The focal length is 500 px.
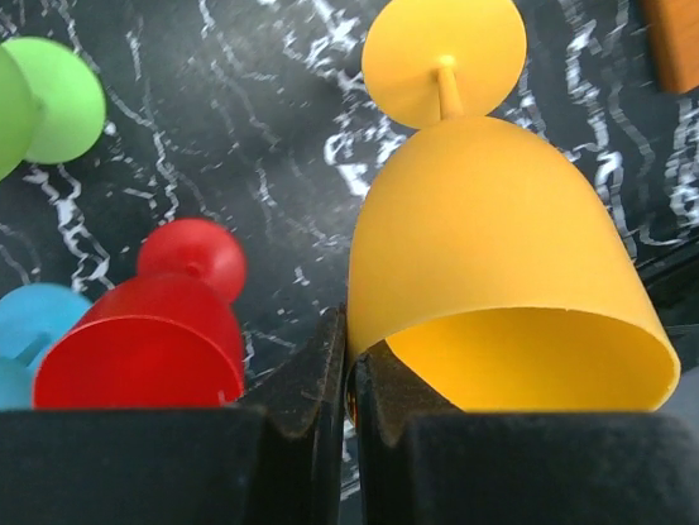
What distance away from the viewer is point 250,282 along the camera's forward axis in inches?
14.48

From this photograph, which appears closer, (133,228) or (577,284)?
(577,284)

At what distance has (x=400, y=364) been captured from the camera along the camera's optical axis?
0.321 feet

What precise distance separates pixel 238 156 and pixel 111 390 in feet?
0.56

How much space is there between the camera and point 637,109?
0.38 meters

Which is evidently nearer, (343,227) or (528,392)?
(528,392)

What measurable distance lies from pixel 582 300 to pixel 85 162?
0.32 m

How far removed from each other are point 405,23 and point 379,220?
0.401 ft

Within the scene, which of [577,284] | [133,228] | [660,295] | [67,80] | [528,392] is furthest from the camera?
[660,295]

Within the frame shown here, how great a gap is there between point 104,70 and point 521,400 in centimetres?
30.5

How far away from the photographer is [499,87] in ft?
0.76

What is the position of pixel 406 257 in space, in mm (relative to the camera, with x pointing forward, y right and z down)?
(112, 13, -1)

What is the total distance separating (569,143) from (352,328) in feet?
1.07

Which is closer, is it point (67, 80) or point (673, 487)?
point (673, 487)

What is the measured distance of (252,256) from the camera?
0.36m

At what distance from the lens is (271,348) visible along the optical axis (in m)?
0.39

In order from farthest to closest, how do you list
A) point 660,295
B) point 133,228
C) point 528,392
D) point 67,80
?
1. point 660,295
2. point 133,228
3. point 67,80
4. point 528,392

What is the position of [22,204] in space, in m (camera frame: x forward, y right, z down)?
(0.324, -0.214, -0.038)

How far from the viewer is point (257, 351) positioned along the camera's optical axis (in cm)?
38.6

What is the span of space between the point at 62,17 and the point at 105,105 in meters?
0.05

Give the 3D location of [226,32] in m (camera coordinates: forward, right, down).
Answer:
(0.314, -0.078, -0.146)

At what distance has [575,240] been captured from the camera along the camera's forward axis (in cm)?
10.6

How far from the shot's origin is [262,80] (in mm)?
326
